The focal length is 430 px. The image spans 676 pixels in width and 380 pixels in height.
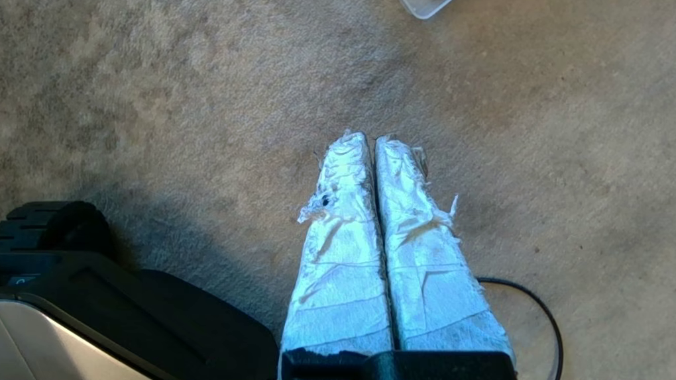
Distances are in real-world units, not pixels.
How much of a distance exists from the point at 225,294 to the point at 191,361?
207 millimetres

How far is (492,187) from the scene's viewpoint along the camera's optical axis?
49.7 centimetres

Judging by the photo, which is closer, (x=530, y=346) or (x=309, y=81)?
(x=309, y=81)

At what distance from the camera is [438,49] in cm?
45.8

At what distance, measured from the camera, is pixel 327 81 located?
1.543 ft

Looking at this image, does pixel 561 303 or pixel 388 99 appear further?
pixel 561 303

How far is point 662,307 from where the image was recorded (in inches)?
21.18

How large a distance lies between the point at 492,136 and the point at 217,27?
12.96 inches

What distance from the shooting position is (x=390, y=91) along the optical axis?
0.471 m

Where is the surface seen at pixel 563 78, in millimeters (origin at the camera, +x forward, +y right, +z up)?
(464, 247, 123)

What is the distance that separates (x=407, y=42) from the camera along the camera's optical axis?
0.457 m

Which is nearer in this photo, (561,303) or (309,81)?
(309,81)

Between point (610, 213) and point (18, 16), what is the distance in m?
0.714

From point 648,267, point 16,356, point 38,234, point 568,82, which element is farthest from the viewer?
point 648,267

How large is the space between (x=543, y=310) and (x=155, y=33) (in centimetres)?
56.5

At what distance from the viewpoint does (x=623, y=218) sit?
0.505 metres

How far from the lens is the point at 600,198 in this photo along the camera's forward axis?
0.498 metres

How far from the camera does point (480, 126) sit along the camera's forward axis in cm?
47.9

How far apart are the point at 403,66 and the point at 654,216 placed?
34.8 cm

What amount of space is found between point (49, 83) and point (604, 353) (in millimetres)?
756

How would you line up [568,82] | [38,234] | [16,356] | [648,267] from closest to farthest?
[16,356] → [38,234] → [568,82] → [648,267]

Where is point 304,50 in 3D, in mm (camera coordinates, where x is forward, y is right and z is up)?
(463, -37, 153)

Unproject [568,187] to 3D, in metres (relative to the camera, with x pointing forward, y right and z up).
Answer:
(0.495, 0.268, 0.003)
